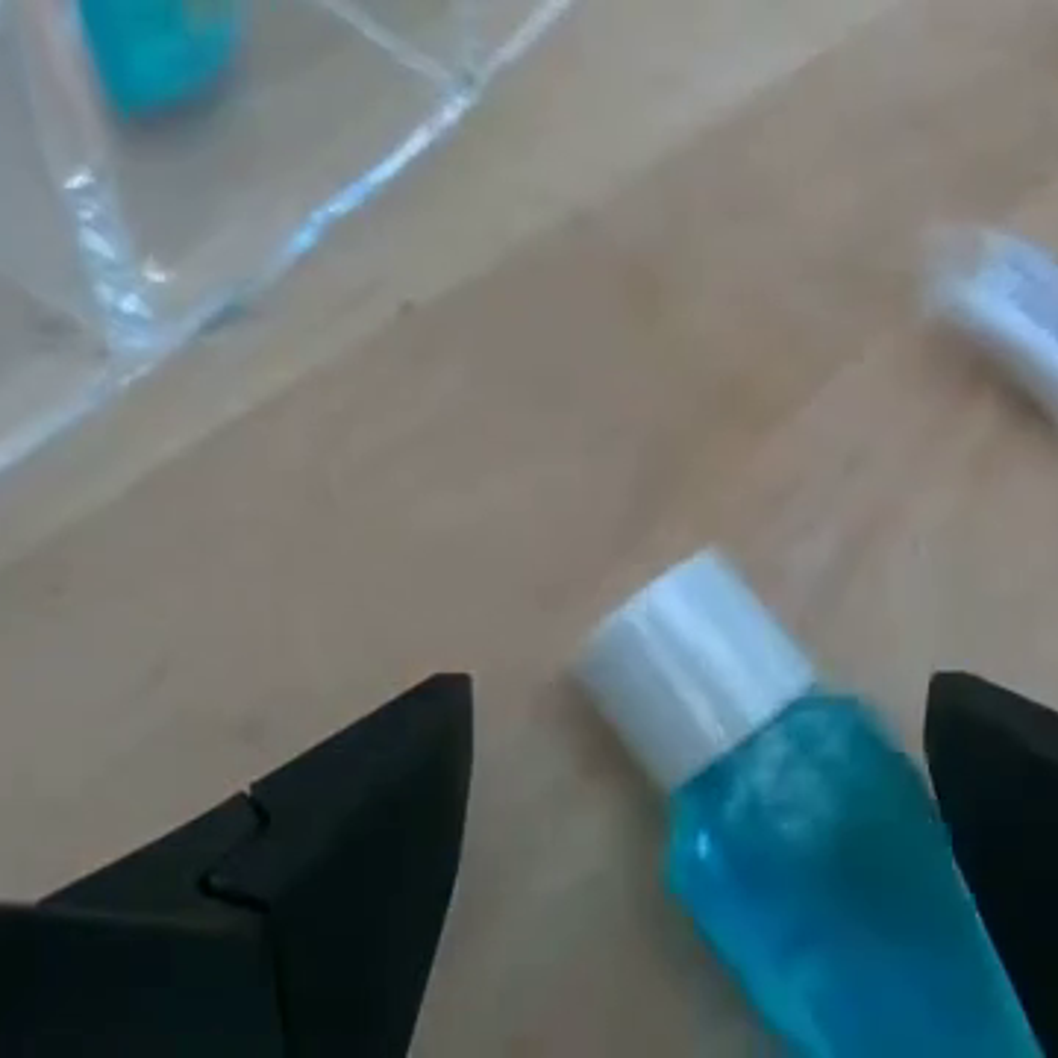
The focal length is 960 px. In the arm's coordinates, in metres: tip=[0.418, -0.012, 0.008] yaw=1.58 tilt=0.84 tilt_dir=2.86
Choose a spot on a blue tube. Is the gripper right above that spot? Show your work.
Blue tube: pixel (806, 856)
Going straight down, the gripper lands at: (695, 704)
Offset right in the image ≈ 0.010 m
Offset up in the image ≈ -0.017 m
Image right, in the arm's axes = (cos(yaw), sin(yaw)) = (cos(1.58), sin(1.58)) = (-0.009, 1.000)
Image up, in the arm's axes = (-sin(yaw), cos(yaw)) = (-1.000, -0.009)
Move = offset right × image right + offset up × image up = 0.010 × (-0.009, 1.000) + (-0.017) × (-1.000, -0.009) = (0.017, 0.010) m
Goal = tip + move = (0.418, -0.012) + (0.017, 0.010) = (0.435, -0.002) m
Length of the move = √(0.017² + 0.010²) = 0.01972 m
Lined up (within 0.02 m)? 0.01972 < 0.02, so yes
